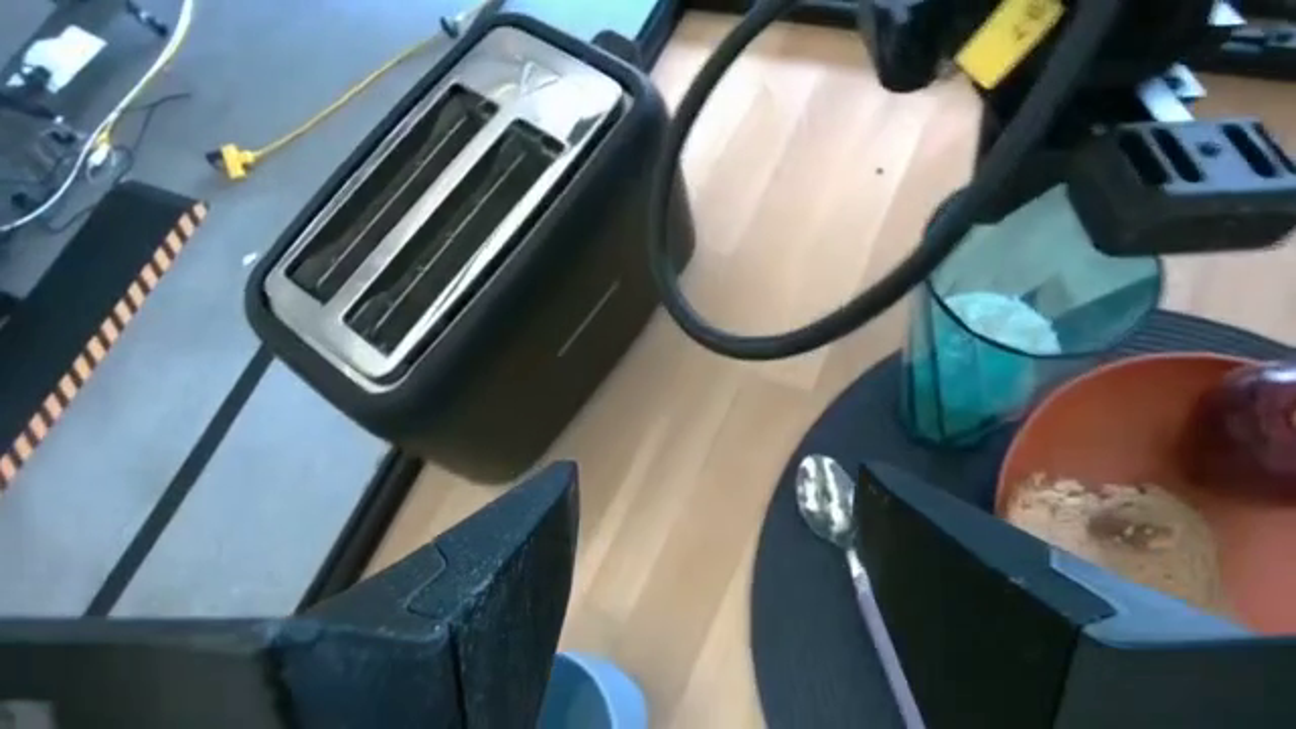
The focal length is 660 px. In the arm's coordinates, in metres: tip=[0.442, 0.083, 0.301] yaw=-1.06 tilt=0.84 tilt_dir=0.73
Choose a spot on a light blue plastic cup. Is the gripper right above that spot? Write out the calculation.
Light blue plastic cup: pixel (592, 695)
Going straight down, the gripper lands at: (803, 635)
Error right in the image ≈ -0.103 m
Error up in the image ≈ -0.031 m
Image right, in the arm's axes = (cos(yaw), sin(yaw)) = (cos(-1.06), sin(-1.06)) = (0.489, -0.872)
Image up, in the arm's axes = (-sin(yaw), cos(yaw)) = (0.872, 0.489)
Move = error right × image right + error up × image up = -0.103 × (0.489, -0.872) + (-0.031) × (0.872, 0.489) = (-0.077, 0.075) m
New position = tip + move = (0.442, 0.083) + (-0.077, 0.075) = (0.365, 0.158) m
Distance to move = √((-0.077)² + 0.075²) = 0.107 m
Lined up (within 0.02 m)? 0.107 ≥ 0.02, so no
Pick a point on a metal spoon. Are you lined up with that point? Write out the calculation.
Metal spoon: pixel (825, 484)
Going straight down, the gripper lands at: (803, 635)
Error right in the image ≈ 0.022 m
Error up in the image ≈ 0.084 m
Image right, in the arm's axes = (cos(yaw), sin(yaw)) = (cos(-1.06), sin(-1.06)) = (0.489, -0.872)
Image up, in the arm's axes = (-sin(yaw), cos(yaw)) = (0.872, 0.489)
Move = error right × image right + error up × image up = 0.022 × (0.489, -0.872) + 0.084 × (0.872, 0.489) = (0.084, 0.022) m
New position = tip + move = (0.442, 0.083) + (0.084, 0.022) = (0.526, 0.105) m
Distance to move = √(0.084² + 0.022²) = 0.087 m
Lined up (within 0.02 m)? 0.087 ≥ 0.02, so no
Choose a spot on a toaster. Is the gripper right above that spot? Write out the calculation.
Toaster: pixel (452, 294)
Going straight down, the gripper lands at: (803, 635)
Error right in the image ≈ -0.142 m
Error up in the image ≈ 0.141 m
Image right, in the arm's axes = (cos(yaw), sin(yaw)) = (cos(-1.06), sin(-1.06)) = (0.489, -0.872)
Image up, in the arm's axes = (-sin(yaw), cos(yaw)) = (0.872, 0.489)
Move = error right × image right + error up × image up = -0.142 × (0.489, -0.872) + 0.141 × (0.872, 0.489) = (0.054, 0.193) m
New position = tip + move = (0.442, 0.083) + (0.054, 0.193) = (0.496, 0.276) m
Distance to move = √(0.054² + 0.193²) = 0.200 m
Lined up (within 0.02 m)? 0.200 ≥ 0.02, so no
